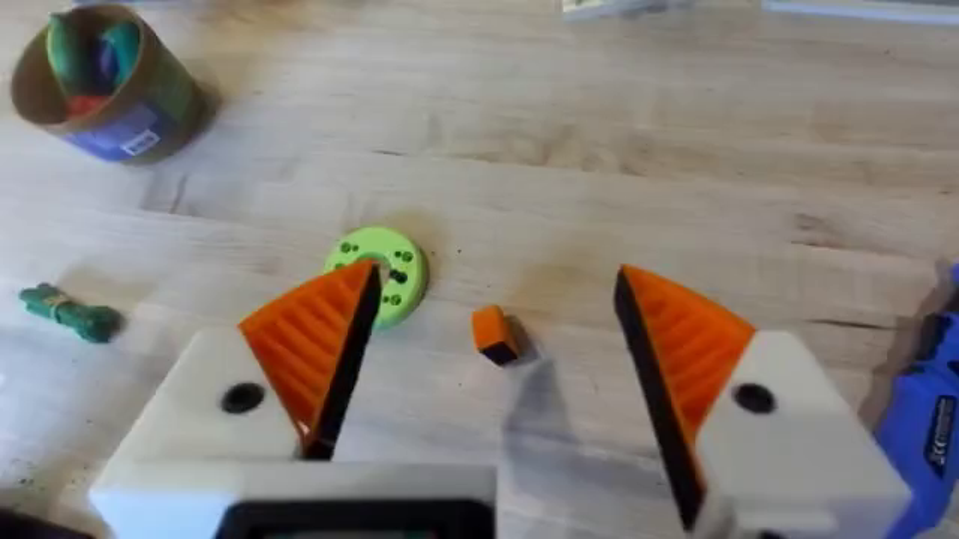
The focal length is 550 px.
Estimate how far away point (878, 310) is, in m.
0.401
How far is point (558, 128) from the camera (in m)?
0.498
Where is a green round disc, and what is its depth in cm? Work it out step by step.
Position in the image: (378, 244)
Opposite edges: (347, 234), (415, 308)
Apparent size = sqrt((415 - 347)^2 + (308 - 234)^2) = 100 px
Actual size ≈ 9.0 cm
Distance = focal length * actual size / apparent size = 550 * 9.0 / 100 = 49.5 cm
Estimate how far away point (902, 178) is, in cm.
42.8
